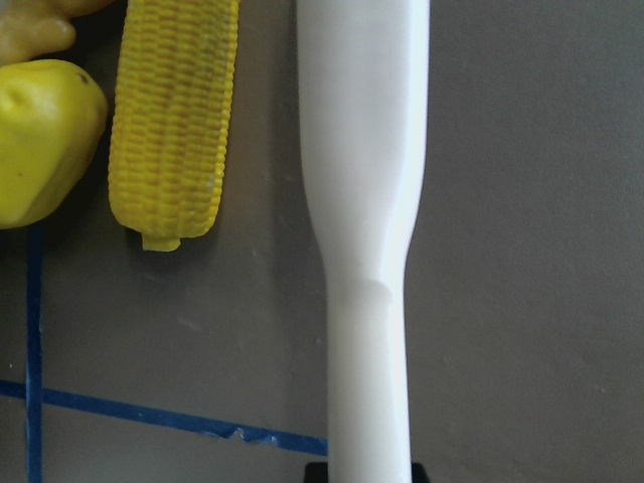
Which sits closer to the camera, the spot at (154, 462) or the corn at (172, 121), in this frame?
the corn at (172, 121)

For the log: distance between the corn at (172, 121) and the spot at (522, 295)? A rough figure will do.
19 centimeters

For this image, is the camera closer to the brush handle at (362, 150) or not, when compared with the spot at (522, 295)? Yes or no?
yes

How far away from the viewer does the spot at (117, 275) sit? A rough figure will do.
26 centimeters

Which has the larger depth value, the spot at (21, 148) or the spot at (415, 121)?
the spot at (21, 148)

